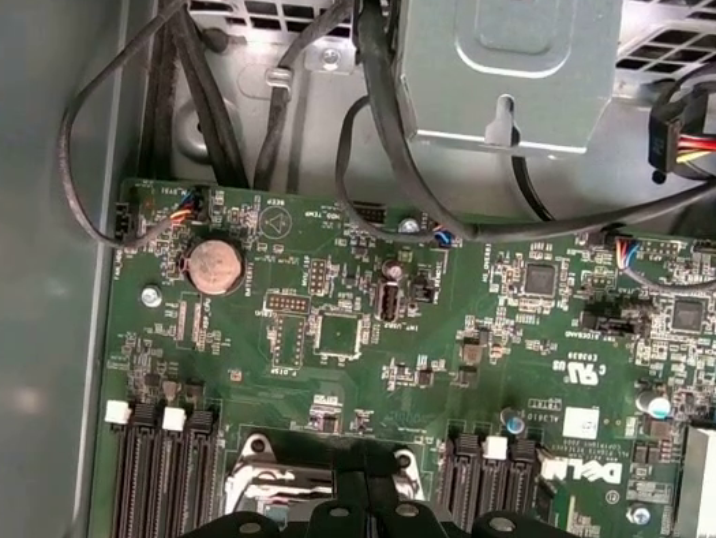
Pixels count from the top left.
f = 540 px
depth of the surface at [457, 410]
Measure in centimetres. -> 20.9
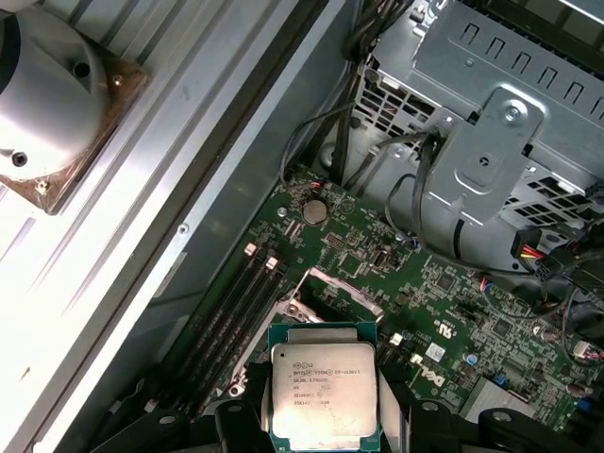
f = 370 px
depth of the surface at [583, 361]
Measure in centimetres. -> 30.0
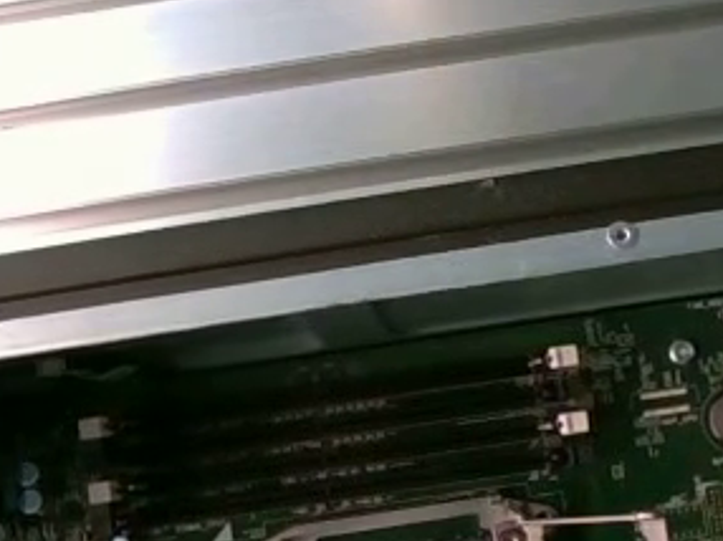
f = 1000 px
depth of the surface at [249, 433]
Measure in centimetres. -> 32.5
